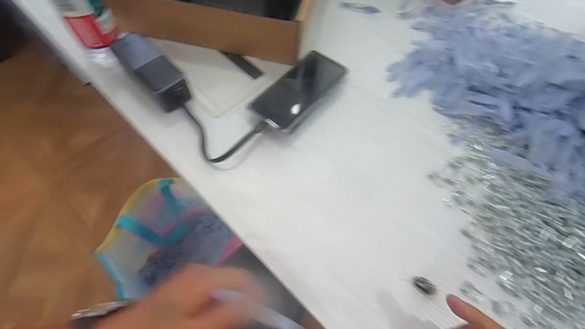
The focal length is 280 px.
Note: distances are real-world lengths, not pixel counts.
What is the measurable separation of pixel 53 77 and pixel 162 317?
151.4cm

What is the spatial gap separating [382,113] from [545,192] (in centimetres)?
24.0

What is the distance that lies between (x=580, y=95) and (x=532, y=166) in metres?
0.124

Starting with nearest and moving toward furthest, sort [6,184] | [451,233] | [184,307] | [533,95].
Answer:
1. [184,307]
2. [451,233]
3. [533,95]
4. [6,184]

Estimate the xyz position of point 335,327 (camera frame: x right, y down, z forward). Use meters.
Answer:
(0.047, 0.178, 0.309)

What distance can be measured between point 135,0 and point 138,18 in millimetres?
30

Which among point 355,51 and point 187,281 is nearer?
point 187,281

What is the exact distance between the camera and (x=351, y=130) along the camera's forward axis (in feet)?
1.396

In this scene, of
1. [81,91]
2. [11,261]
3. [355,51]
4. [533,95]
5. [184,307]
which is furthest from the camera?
[81,91]

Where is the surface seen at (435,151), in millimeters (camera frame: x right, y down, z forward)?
(213, -19, 420)

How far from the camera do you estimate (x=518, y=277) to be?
34.2 centimetres

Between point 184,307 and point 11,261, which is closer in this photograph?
point 184,307

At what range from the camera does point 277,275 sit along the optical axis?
335 millimetres

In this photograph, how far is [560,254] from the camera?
13.58 inches

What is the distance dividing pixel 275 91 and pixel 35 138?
4.185 feet

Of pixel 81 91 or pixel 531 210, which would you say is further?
pixel 81 91

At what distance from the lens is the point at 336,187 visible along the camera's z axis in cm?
38.7

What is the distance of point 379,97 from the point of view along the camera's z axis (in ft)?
1.510

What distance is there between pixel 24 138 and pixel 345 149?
139.5cm

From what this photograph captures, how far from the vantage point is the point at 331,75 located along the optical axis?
1.522 feet

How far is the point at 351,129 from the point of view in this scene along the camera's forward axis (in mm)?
426

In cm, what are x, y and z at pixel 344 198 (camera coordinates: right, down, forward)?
(7.0, 4.6, 38.1)

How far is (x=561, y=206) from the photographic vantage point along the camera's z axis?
0.371 meters
